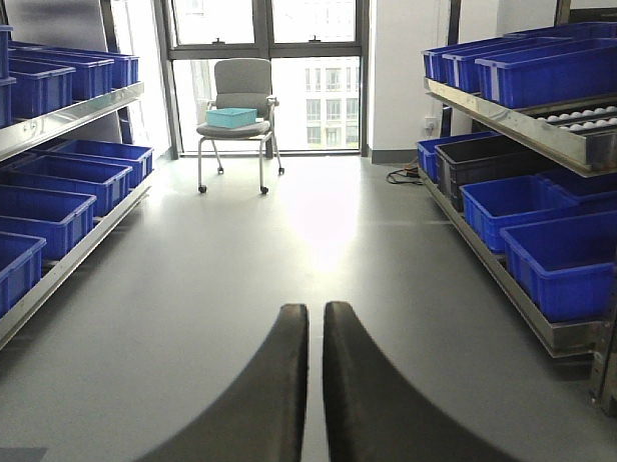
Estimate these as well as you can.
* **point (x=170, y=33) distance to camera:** 4.10 metres
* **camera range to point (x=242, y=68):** 3.61 metres
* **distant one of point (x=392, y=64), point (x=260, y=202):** point (x=392, y=64)
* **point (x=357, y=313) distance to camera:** 1.92 metres
